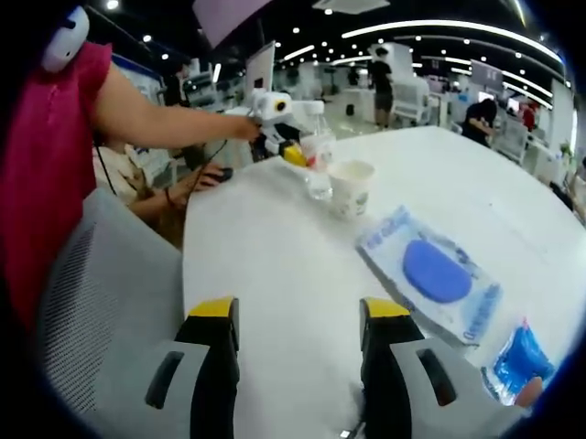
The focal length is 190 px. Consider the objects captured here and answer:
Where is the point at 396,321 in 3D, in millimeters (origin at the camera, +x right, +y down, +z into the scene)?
(48, 51, 75)

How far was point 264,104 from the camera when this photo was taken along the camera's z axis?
0.326 meters

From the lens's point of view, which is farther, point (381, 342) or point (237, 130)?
point (237, 130)

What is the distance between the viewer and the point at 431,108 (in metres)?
2.363

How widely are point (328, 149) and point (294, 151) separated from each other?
0.060m

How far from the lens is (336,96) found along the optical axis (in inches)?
165.93

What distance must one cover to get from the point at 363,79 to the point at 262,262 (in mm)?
5229

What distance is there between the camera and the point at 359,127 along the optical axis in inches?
139.34

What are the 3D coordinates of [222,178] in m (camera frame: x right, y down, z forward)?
(-0.200, -0.099, 0.485)

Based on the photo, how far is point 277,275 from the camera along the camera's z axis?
24.2cm

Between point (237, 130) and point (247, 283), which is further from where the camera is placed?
point (237, 130)

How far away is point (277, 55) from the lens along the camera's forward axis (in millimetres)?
3605

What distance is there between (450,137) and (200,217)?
3.363 ft

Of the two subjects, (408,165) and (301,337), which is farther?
(408,165)

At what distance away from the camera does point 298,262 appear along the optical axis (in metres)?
0.254

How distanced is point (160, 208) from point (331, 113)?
494.2cm

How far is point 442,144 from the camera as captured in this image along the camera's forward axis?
566 millimetres

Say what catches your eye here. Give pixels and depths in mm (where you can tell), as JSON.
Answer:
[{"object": "small crinkled blue sachet", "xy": [519, 358]}, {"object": "grey mesh chair", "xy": [92, 302]}, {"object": "white paper cup", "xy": [352, 186], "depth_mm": 256}]
